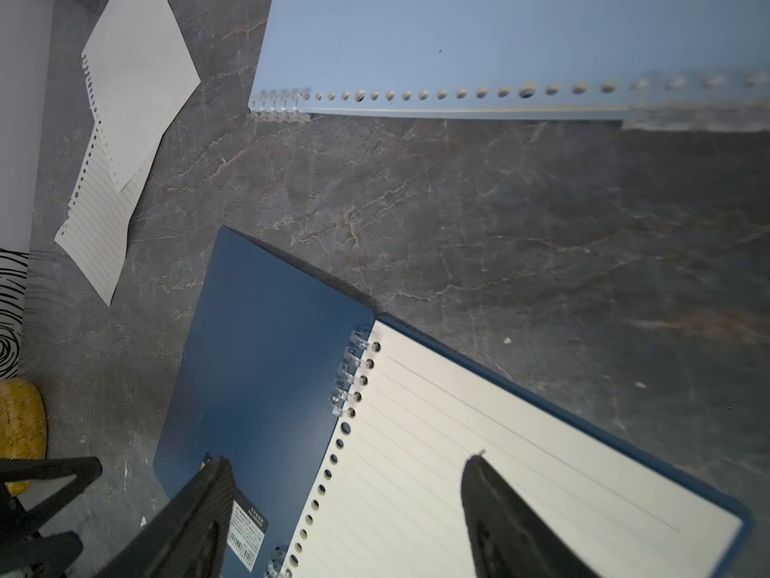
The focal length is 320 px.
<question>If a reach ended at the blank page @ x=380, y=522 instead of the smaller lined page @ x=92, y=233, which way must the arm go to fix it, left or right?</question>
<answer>Left</answer>
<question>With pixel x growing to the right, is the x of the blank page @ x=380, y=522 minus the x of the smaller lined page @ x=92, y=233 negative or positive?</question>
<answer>Positive</answer>
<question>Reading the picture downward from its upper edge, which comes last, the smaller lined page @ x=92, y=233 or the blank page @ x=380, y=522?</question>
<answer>The blank page</answer>
